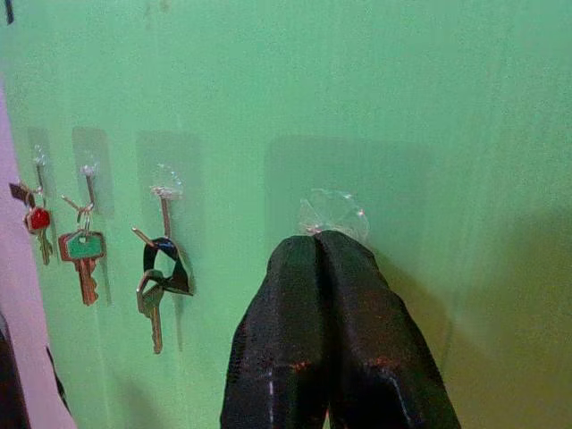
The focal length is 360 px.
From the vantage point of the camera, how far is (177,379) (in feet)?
0.639

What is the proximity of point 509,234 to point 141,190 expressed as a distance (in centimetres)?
16.1

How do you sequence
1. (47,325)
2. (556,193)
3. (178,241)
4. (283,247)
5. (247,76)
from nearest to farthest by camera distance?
(556,193) < (283,247) < (247,76) < (178,241) < (47,325)

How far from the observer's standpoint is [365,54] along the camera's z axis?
92 millimetres

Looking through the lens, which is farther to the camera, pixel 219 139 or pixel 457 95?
pixel 219 139

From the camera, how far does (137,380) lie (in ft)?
0.773

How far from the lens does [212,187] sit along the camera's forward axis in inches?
5.65

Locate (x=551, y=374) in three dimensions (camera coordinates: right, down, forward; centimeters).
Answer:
(5.7, 3.6, 7.7)

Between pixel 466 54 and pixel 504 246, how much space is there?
0.042 m

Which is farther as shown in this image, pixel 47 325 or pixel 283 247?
pixel 47 325

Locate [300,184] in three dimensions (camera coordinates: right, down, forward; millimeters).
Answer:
(5, -8, 113)

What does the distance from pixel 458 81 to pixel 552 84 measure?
0.68 inches

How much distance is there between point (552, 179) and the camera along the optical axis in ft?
0.232

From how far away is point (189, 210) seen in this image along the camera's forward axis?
0.517ft

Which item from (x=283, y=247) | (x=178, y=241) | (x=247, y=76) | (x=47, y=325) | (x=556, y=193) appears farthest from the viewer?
(x=47, y=325)

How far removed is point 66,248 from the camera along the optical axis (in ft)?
0.727

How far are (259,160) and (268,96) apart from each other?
21mm

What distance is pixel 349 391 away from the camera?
61 mm

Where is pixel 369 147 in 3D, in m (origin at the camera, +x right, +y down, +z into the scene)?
(0.022, -0.016, 0.095)

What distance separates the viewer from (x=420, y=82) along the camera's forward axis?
84mm

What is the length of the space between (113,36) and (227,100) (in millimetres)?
89
